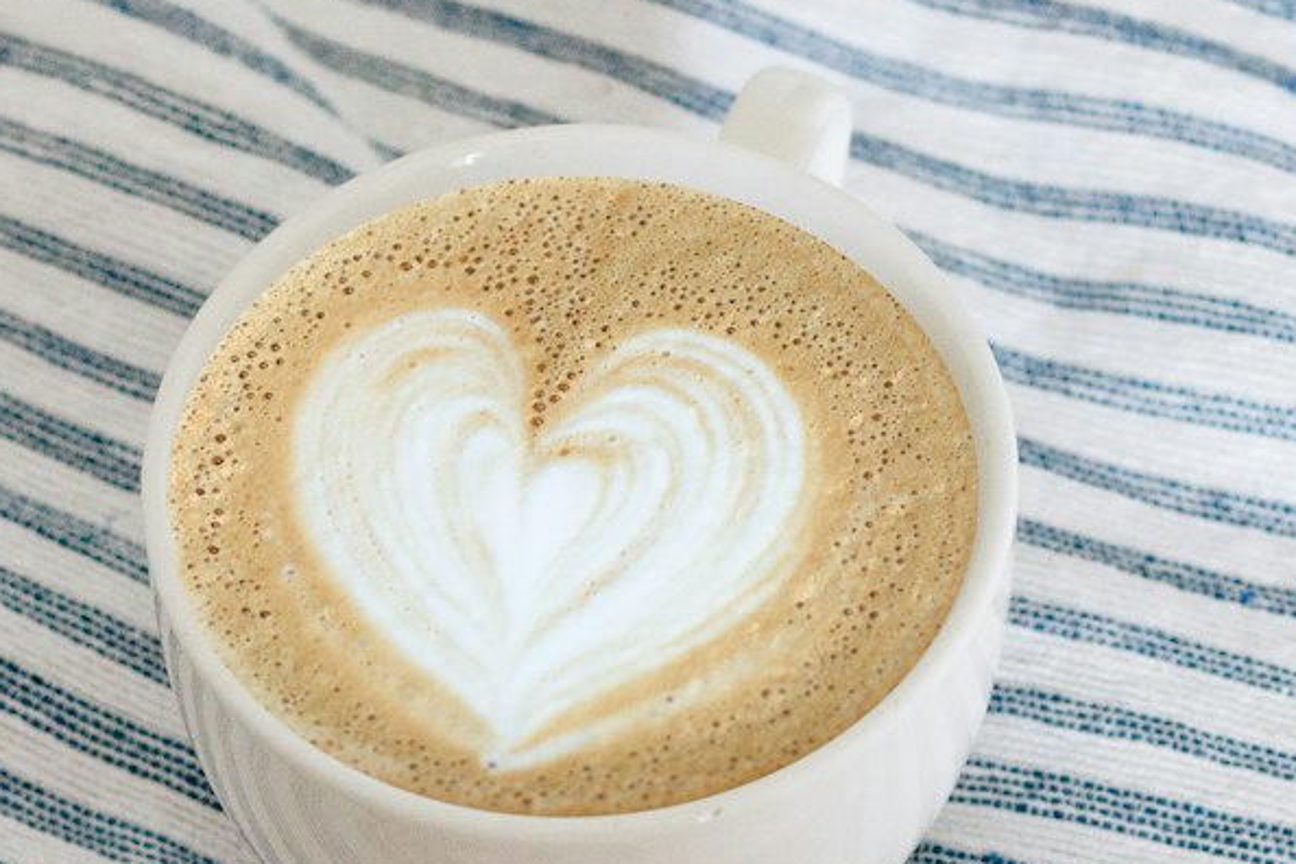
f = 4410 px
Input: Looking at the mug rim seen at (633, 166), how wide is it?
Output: The mug rim seen at (633, 166): about 9.6 cm.
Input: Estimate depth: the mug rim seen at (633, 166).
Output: That's 49.8 cm.
